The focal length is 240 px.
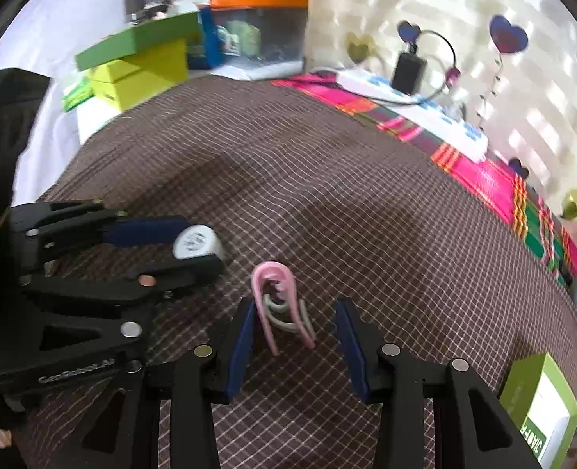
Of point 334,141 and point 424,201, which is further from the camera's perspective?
point 334,141

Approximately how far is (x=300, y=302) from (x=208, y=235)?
0.064m

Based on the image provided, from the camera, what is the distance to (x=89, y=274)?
0.132 metres

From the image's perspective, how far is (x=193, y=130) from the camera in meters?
0.228

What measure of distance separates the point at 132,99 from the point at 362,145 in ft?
1.186

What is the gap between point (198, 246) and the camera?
0.422ft

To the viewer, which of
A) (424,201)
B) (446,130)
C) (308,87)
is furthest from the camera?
(308,87)

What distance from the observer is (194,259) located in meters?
0.117

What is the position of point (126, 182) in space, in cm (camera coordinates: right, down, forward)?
(-14.8, -4.9, 18.1)

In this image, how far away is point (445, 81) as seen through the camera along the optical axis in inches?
10.83

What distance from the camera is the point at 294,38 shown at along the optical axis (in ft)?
1.219

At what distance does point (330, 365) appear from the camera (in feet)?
0.369

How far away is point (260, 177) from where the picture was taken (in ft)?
0.618

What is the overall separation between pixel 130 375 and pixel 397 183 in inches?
8.81

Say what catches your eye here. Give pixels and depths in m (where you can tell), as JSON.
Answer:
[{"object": "green box", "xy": [541, 407]}, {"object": "pink clip", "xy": [280, 306], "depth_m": 0.117}]

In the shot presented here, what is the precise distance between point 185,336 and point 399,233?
158 millimetres

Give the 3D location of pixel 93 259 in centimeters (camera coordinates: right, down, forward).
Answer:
(-15.0, 1.8, 13.9)

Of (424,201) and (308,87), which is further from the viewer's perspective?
(308,87)
